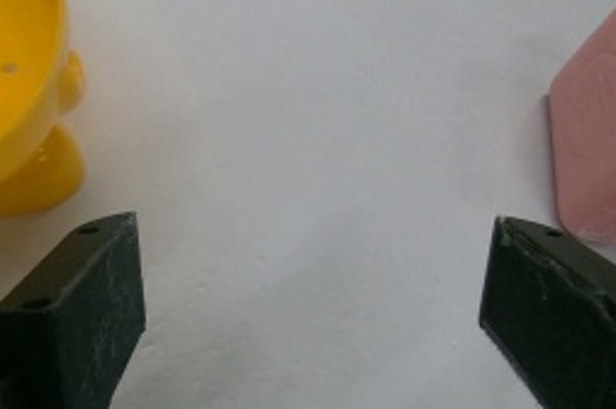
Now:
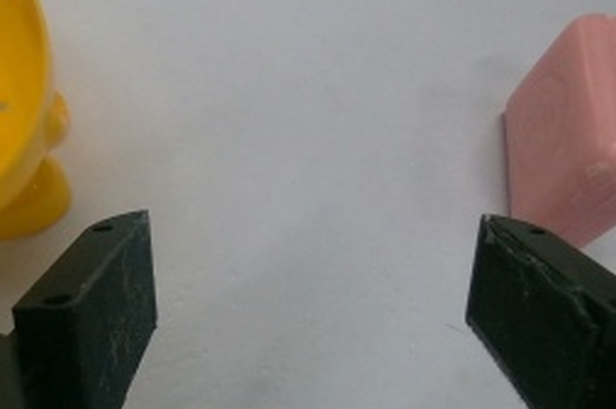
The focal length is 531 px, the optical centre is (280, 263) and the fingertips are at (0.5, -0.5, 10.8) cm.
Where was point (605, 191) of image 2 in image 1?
out of view
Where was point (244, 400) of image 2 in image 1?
[271, 396]
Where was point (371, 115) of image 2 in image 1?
[405, 94]
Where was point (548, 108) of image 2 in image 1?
[604, 85]
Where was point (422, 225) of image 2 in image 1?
[461, 211]
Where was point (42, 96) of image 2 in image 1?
[56, 49]
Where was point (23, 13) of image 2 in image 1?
out of view
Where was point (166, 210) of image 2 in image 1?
[187, 190]
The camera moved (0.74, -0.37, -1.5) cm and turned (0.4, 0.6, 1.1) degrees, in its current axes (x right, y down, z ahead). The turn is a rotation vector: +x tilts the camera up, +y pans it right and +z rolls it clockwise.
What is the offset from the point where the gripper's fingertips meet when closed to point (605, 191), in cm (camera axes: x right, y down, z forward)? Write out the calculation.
Match in image 1: out of view, so can't triangulate
Depth by eye ≈ 16.5 cm
Right of the camera = (x - centre x) * depth / focal length = (605 - 280) * 16.5 / 531 = 10.1 cm
Down from the camera = (y - centre y) * depth / focal length = (191 - 263) * 16.5 / 531 = -2.2 cm
Offset = (right, down, depth) - fingertips = (10.1, -2.2, 16.5) - (0.5, -0.5, 10.8) = (9.6, -1.7, 5.7) cm
Between the fingers? no
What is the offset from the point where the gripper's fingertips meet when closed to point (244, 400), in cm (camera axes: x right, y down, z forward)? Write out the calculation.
Match in image 1: (271, 396)
Lens distortion: small
With the camera's turn undone = (271, 396) rotated by (-0.4, -0.6, -1.1) degrees = (268, 400)
Disparity in x = 268 - 244 = 24 px
Pixels from centre = 268 - 280 = -12 px
Depth = (focal length * move right - pixels from centre * move ahead) / disparity = (531 * 0.74 - (-12) * (-1.5)) / 24 = (392.94 - 18) / 24 = 374.94 / 24 = 15.6 cm
Right of the camera = (x - centre x) * depth / focal length = (244 - 280) * 15.6 / 531 = -1.1 cm
Down from the camera = (y - centre y) * depth / focal length = (400 - 263) * 15.6 / 531 = 4.0 cm
Offset = (right, down, depth) - fingertips = (-1.1, 4.0, 15.6) - (0.5, -0.5, 10.8) = (-1.6, 4.5, 4.8) cm
Between the fingers? no
